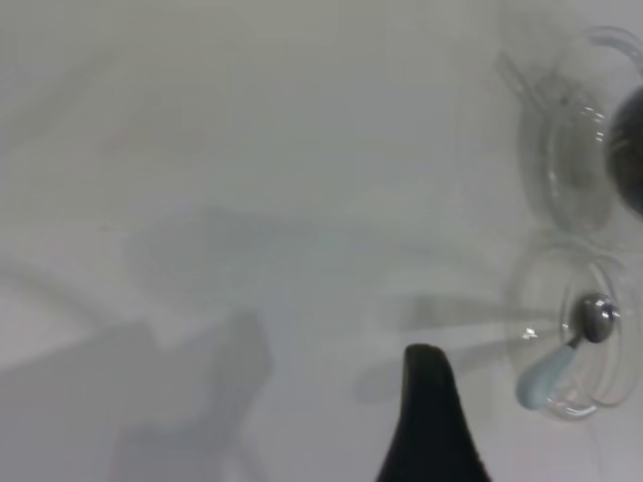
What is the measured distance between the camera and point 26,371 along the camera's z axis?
0.170 metres

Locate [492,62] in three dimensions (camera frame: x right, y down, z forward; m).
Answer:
(0.082, -0.093, 0.310)

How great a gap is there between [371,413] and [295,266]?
66 millimetres

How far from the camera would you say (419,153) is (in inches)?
10.67

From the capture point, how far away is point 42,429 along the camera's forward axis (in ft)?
0.562

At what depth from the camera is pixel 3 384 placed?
0.166 m

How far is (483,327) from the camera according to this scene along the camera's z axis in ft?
0.934

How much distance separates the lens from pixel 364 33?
25.9cm

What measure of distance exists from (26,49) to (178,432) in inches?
4.82

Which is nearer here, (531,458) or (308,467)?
(308,467)

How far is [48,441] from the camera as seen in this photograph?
17.2cm

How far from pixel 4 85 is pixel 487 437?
234mm

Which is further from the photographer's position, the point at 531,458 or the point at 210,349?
the point at 531,458

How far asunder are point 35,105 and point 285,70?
91 millimetres

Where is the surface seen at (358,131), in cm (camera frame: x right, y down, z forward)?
(1.2, -4.8, 25.1)

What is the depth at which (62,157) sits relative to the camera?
0.181m

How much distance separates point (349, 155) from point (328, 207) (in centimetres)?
2.5

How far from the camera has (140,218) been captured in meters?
0.193

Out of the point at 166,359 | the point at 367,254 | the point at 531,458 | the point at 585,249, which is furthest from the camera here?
the point at 585,249

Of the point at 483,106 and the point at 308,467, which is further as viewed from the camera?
the point at 483,106

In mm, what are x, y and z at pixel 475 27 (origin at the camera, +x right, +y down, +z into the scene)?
(72, -109, 305)

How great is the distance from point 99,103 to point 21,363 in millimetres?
79

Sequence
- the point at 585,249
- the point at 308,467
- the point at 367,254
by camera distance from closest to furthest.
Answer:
the point at 308,467 → the point at 367,254 → the point at 585,249
